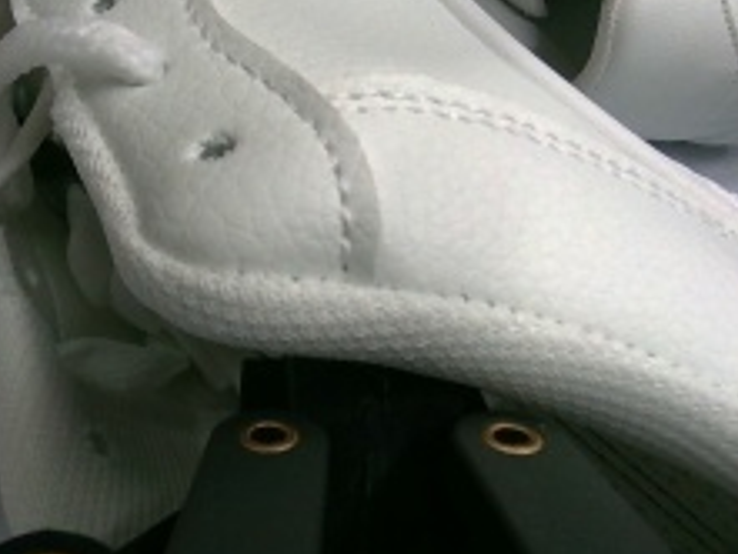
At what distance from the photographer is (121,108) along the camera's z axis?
86 mm

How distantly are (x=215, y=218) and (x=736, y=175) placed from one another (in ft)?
0.828

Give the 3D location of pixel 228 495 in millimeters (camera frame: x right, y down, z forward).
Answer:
(-12, 19, 63)

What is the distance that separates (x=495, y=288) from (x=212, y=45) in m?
0.046

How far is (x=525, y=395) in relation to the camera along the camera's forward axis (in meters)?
0.080

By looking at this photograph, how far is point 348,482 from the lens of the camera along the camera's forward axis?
0.263 feet

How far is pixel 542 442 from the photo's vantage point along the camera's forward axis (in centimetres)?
7.5

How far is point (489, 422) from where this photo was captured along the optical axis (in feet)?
0.255

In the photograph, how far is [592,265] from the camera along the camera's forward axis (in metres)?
0.080

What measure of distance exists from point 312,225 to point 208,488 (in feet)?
0.093

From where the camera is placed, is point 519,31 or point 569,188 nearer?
point 569,188

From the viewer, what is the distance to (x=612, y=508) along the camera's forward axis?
65mm

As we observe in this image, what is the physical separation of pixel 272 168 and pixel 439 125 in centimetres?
2.0

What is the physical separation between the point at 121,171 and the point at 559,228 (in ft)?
0.164

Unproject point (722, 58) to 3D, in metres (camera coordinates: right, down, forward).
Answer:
(0.102, -0.064, 0.223)

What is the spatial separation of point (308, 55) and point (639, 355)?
0.164ft

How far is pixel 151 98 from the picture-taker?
86mm

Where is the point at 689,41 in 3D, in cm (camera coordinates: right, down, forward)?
(9.0, -6.7, 21.6)

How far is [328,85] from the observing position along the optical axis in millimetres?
83

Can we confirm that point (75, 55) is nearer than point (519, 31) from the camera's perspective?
Yes
